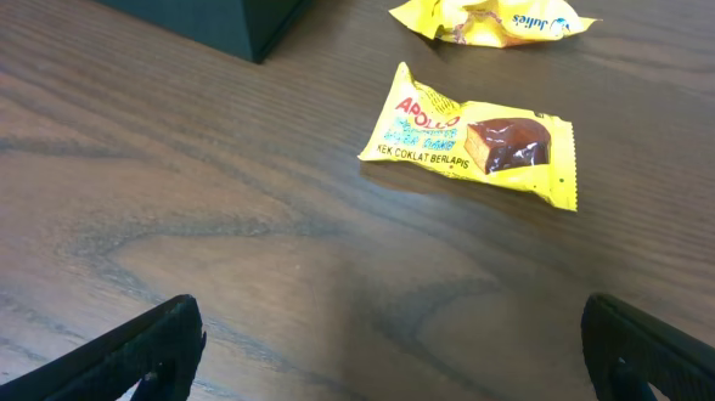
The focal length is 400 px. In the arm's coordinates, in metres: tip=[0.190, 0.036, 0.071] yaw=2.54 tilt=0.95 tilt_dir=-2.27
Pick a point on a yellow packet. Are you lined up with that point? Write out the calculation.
Yellow packet: at (495, 145)
Going straight down, the gripper lands at: (359, 358)
Gap right in the picture ≈ 0.062 m
Gap up in the picture ≈ 0.096 m
Picture right, in the arm's axes = (cos(yaw), sin(yaw)) = (cos(2.54), sin(2.54)) = (-0.824, 0.566)
Picture up, in the arm's axes = (-sin(yaw), cos(yaw)) = (-0.566, -0.824)
Move = gap right × picture right + gap up × picture up = 0.062 × (-0.824, 0.566) + 0.096 × (-0.566, -0.824) = (-0.105, -0.044) m
Target = tip + move = (0.190, 0.036) + (-0.105, -0.044) = (0.085, -0.008) m
Distance to move = √((-0.105)² + (-0.044)²) = 0.114 m
Lined up (within 0.02 m)? 0.114 ≥ 0.02, so no
